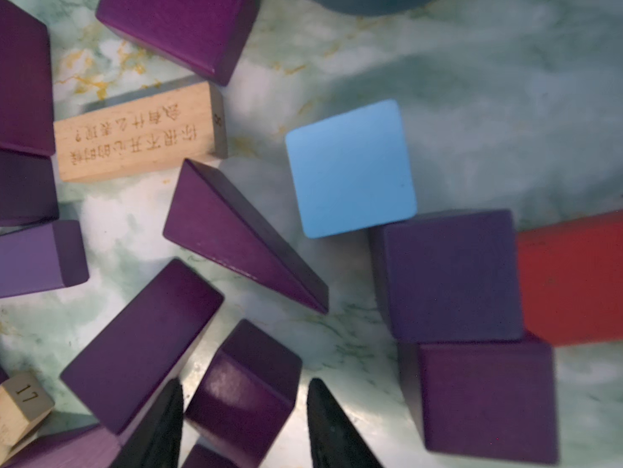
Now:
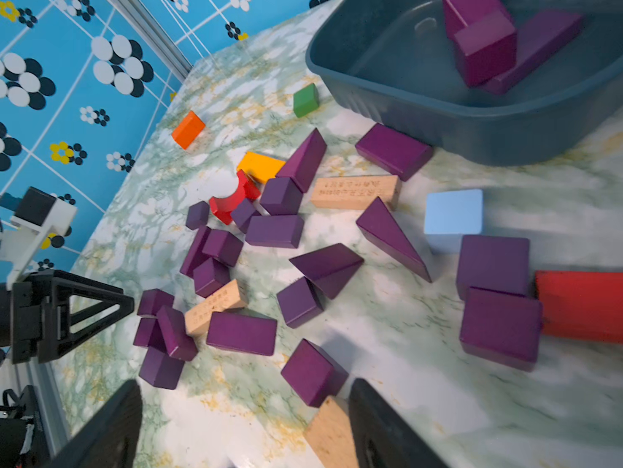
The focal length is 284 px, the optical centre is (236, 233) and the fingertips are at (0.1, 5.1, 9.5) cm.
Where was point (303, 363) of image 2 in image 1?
out of view
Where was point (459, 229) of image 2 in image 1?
[375, 218]
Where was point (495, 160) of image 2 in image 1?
[381, 4]
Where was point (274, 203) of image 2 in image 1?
out of view
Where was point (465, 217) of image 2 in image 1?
[381, 185]
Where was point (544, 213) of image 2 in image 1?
[471, 104]
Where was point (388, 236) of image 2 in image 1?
[242, 260]
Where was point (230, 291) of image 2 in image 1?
[5, 412]
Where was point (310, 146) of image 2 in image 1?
[2, 42]
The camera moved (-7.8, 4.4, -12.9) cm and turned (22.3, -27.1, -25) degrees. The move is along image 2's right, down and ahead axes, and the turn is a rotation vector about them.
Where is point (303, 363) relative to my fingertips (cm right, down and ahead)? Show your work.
In image 1: out of view, so can't triangulate
Estimated depth ~ 19.4 cm
Right of the camera ~ 4.5 cm
Down from the camera ~ 8.3 cm
From the fingertips = (right, down, depth) - fingertips = (4.5, 8.3, 19.4) - (0.1, 5.1, 9.5) = (4.4, 3.2, 9.9) cm
Is that point where the fingertips would close? no
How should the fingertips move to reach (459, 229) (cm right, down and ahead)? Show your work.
In image 1: (375, 218)
Lens distortion: small
Corrected for the turn = (375, 218) rotated by (-22.3, 27.1, 25) degrees = (609, 504)
Shift in y = 504 - 229 = 275 px
Pixels from centre = 504 - 233 = 271 px
Depth = (focal length * move down - pixels from centre * move ahead) / shift = (284 * 4.4 - 271 * (-12.9)) / 275 = (1249.6 - (-3495.9)) / 275 = 4745.5 / 275 = 17.3 cm
Right of the camera = (x - centre x) * depth / focal length = (459 - 236) * 17.3 / 284 = 13.6 cm
Down from the camera = (y - centre y) * depth / focal length = (229 - 233) * 17.3 / 284 = -0.2 cm
From the fingertips = (right, down, depth) - fingertips = (13.6, -0.2, 17.3) - (0.1, 5.1, 9.5) = (13.5, -5.3, 7.8) cm
Is that point where the fingertips would close? no
